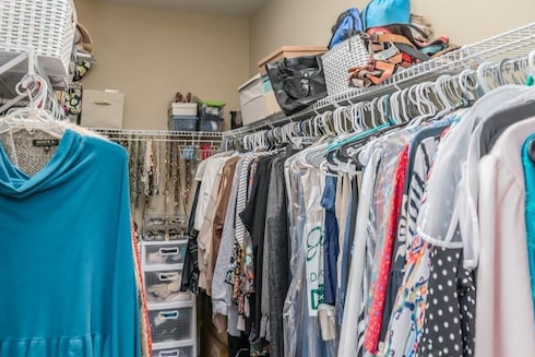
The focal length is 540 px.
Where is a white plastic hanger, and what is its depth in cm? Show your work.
Location: (32, 110)
Edge pixels: (32, 129), (33, 73)
Span in pixels = √((33 - 32)² + (129 - 73)²) = 56 px
Real span ≈ 15.8 cm
Distance = focal length · real span / span in pixels = 540 · 15.8 / 56 = 152.4 cm
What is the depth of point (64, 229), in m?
1.440
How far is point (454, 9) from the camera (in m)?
2.255
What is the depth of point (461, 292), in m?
1.077
